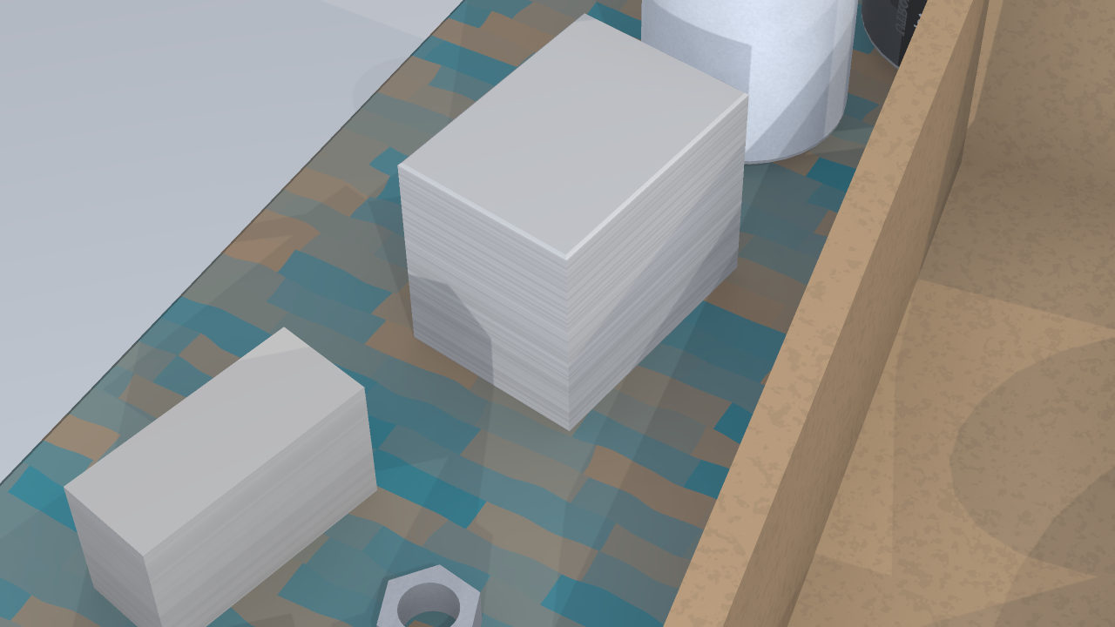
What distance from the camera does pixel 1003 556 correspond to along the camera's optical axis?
17.48 inches

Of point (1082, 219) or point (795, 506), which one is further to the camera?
point (1082, 219)

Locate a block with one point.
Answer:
(225, 486)

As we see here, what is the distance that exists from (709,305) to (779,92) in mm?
55

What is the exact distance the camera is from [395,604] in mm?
429

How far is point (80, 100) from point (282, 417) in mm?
1249

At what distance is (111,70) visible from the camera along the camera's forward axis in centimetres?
164.9

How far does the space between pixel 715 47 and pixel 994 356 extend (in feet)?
0.321

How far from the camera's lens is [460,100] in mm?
549

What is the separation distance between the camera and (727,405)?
18.80 inches

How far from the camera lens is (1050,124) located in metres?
0.507

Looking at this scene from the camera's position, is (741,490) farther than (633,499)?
No

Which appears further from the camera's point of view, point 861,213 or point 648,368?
point 648,368

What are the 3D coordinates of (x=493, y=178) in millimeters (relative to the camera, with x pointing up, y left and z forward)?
(29, 14, 448)

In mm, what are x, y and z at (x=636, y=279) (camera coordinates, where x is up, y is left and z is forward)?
(8, -17, 463)

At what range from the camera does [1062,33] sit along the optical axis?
0.487 metres

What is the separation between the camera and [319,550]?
45.1cm

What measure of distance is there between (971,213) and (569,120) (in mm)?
114
